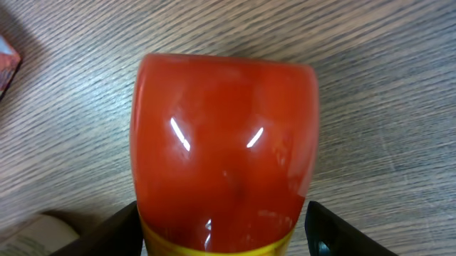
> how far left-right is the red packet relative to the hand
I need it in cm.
I'd say 12.4 cm to the left.
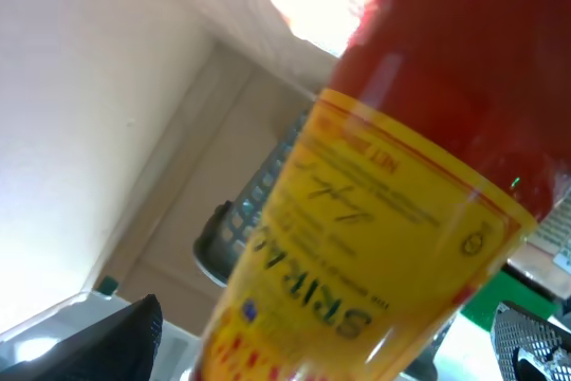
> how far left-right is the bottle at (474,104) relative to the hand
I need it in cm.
I'd say 2.5 cm to the right.
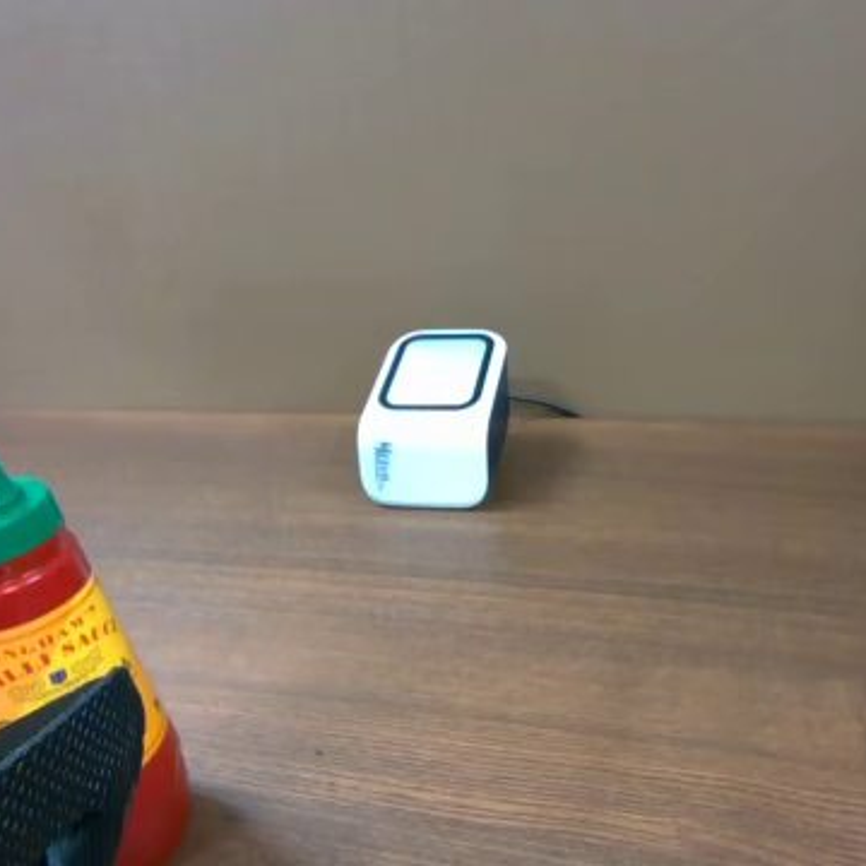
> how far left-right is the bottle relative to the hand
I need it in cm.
I'd say 15.2 cm to the left.
